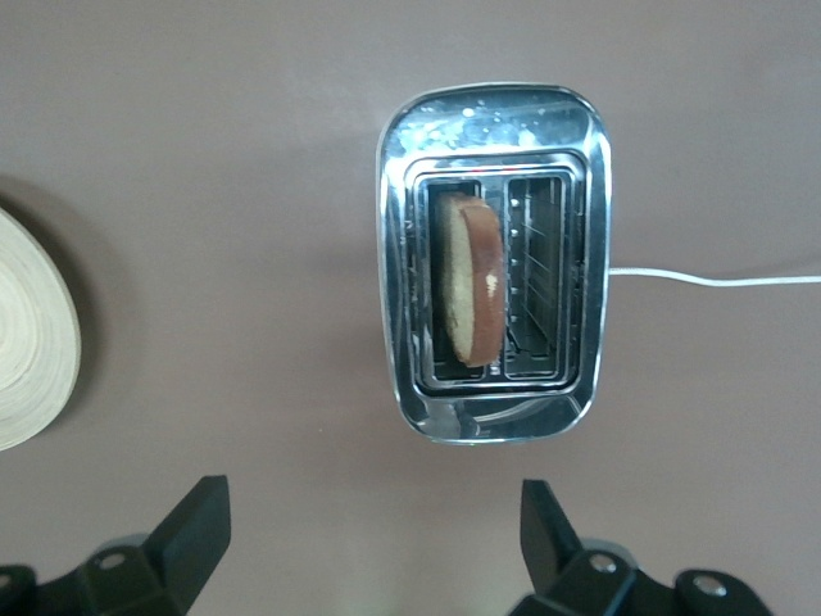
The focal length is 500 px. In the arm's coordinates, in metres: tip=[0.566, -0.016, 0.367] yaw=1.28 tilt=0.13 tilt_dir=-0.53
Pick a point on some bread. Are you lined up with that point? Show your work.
Bread: pixel (471, 291)
Spot straight below the gripper: (403, 330)
Error right in the image ≈ 0.042 m
Error up in the image ≈ 0.039 m
Image right, in the arm's axes = (cos(yaw), sin(yaw)) = (cos(1.28), sin(1.28)) = (0.287, 0.958)
Image up, in the arm's axes = (-sin(yaw), cos(yaw)) = (-0.958, 0.287)
Move = error right × image right + error up × image up = 0.042 × (0.287, 0.958) + 0.039 × (-0.958, 0.287) = (-0.025, 0.051) m
New position = tip + move = (0.566, -0.016) + (-0.025, 0.051) = (0.541, 0.035) m
Distance to move = √((-0.025)² + 0.051²) = 0.057 m
Lined up (within 0.02 m)? 0.057 ≥ 0.02, so no
